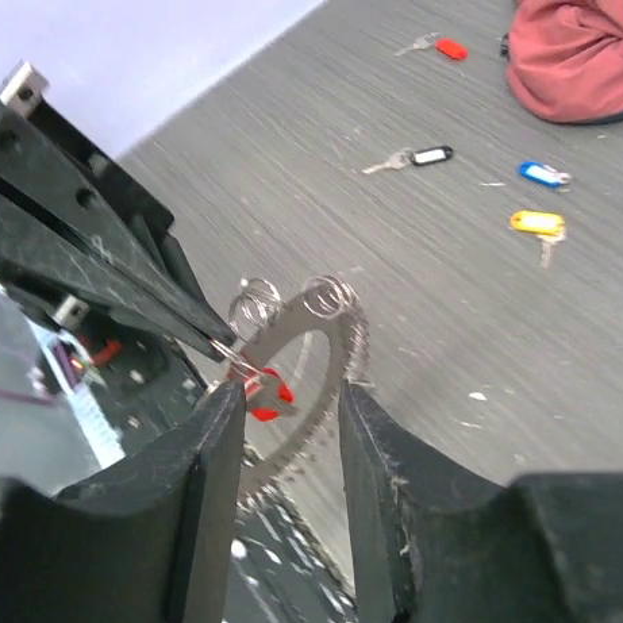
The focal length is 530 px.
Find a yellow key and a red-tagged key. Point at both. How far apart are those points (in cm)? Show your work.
Yellow key: at (543, 223), depth ≈ 52.7 cm
Red-tagged key: at (445, 46), depth ≈ 67.5 cm
Offset in the image plane ≈ 26.3 cm
Depth offset = 67.5 − 52.7 = 14.8 cm
Distance = √(offset in the image plane² + depth offset²) = √(26.3² + 14.8²) = 30.2 cm
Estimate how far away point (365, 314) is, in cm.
54.5
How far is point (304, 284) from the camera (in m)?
0.58
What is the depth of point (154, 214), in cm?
25.7
